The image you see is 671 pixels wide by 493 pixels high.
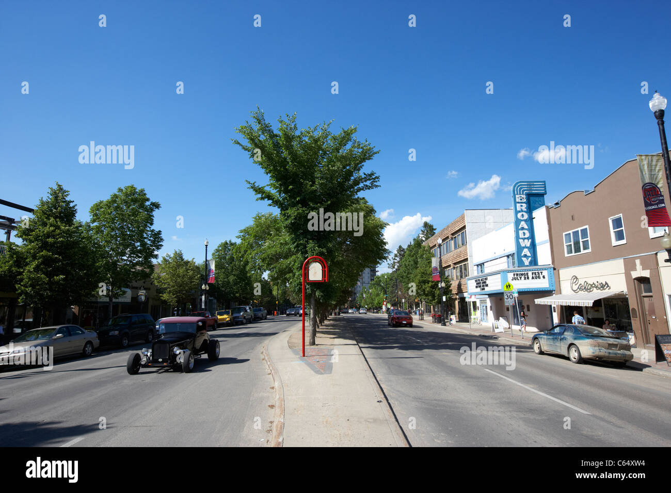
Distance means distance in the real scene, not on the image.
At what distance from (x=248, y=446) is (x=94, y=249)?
25.4 m

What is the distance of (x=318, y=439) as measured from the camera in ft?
16.8

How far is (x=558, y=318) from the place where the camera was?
2320 centimetres

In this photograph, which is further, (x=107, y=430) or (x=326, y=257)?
(x=326, y=257)

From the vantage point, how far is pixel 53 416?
22.8 ft

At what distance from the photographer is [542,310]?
26234 mm

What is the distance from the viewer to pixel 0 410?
746 cm

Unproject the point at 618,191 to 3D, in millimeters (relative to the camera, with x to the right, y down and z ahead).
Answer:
(14280, -2773, 18109)

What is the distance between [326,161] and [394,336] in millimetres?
12847

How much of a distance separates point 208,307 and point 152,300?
13933 mm

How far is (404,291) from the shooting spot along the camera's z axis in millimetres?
61531

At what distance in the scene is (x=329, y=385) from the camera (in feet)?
28.2

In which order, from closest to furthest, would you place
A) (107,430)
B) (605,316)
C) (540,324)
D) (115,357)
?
(107,430) → (115,357) → (605,316) → (540,324)

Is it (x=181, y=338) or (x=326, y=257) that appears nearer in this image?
(x=181, y=338)

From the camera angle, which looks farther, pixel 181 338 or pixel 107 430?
pixel 181 338

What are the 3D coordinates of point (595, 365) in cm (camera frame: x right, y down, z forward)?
(931, 428, 1286)

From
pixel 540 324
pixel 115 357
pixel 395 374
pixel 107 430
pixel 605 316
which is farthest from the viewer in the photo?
pixel 540 324

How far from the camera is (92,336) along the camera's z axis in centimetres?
1678

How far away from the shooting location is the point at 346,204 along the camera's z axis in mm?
17578

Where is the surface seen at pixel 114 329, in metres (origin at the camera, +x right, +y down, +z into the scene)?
(-11.77, 4.45, 19.16)

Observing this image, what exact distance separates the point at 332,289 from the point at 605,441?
12771 millimetres

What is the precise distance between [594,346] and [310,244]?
37.1 ft

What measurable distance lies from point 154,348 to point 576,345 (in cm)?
1458
